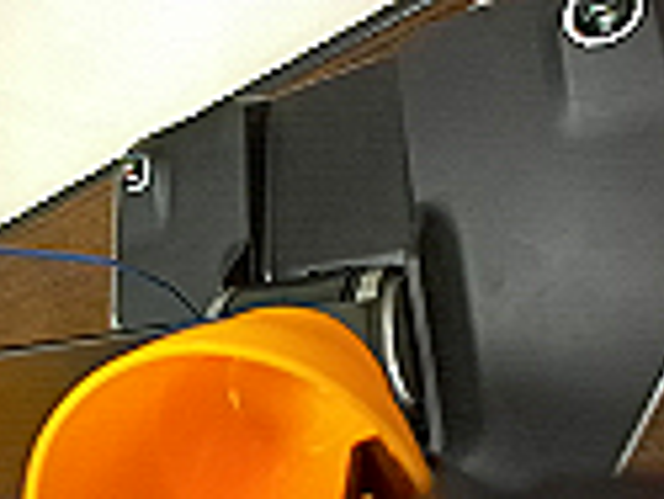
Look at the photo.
Q1. What's the distance to point (273, 289) from the camera position? Use a full sentence.
A1. The z-distance from the camera to point (273, 289) is 42.3 centimetres.

Q2. Is point (661, 76) nearer the camera than point (167, 310) is?
A2. Yes.

Q3. distance camera point (507, 151)
Use a full sentence.
A3. The z-distance from the camera to point (507, 151) is 42.0 centimetres.

Q4. How far back from the lens is point (247, 422)? Use a full sentence.
A4. The distance between the camera and point (247, 422) comes out to 17.3 centimetres.

Q5. Say which is more distant from the camera: point (507, 23) or point (193, 246). Use a full sentence.
A5. Between point (193, 246) and point (507, 23), the one that lies farther from the camera is point (193, 246).

Q6. distance point (167, 310) and point (247, 422)
Use a full sentence.
A6. Going straight from point (167, 310) to point (247, 422) covers 43.7 centimetres.

Q7. I want to know how far point (661, 76) is from point (507, 151). Use a full sentence.
A7. The 3D distance between point (661, 76) and point (507, 151) comes to 12.0 centimetres.

